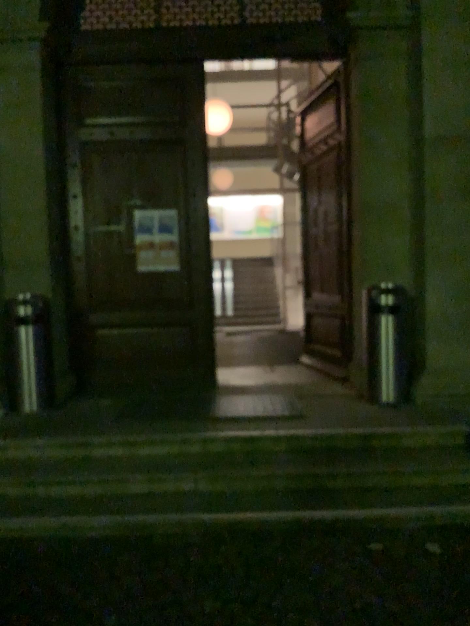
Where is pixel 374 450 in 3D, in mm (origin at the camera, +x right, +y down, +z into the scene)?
(997, 1022, 3773)

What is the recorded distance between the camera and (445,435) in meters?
3.87

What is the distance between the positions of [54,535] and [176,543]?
0.74 metres

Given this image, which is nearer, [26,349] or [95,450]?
[95,450]

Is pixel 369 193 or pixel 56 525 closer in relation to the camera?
pixel 56 525

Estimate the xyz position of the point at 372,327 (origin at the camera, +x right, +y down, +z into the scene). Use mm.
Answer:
(1214, 190, 4676)

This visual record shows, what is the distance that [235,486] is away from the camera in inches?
140

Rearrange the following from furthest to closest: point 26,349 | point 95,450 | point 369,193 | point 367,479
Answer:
point 369,193 → point 26,349 → point 95,450 → point 367,479

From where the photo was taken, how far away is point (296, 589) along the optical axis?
2.64m

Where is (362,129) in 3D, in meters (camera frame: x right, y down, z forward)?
(1.20, -1.65, 4.97)

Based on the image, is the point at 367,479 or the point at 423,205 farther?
the point at 423,205

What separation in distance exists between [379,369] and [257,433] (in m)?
1.31

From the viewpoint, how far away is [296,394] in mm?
4887

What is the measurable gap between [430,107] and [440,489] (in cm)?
319

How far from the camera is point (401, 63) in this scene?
191 inches

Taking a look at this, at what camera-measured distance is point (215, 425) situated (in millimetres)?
4109

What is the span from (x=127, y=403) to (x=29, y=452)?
1059 mm

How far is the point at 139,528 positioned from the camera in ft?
10.6

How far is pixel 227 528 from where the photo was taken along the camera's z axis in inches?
126

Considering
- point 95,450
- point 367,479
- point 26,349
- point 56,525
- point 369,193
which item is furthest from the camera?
point 369,193

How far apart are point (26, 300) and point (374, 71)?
380 cm

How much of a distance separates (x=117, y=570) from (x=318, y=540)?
113 cm

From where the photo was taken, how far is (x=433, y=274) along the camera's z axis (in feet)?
15.3
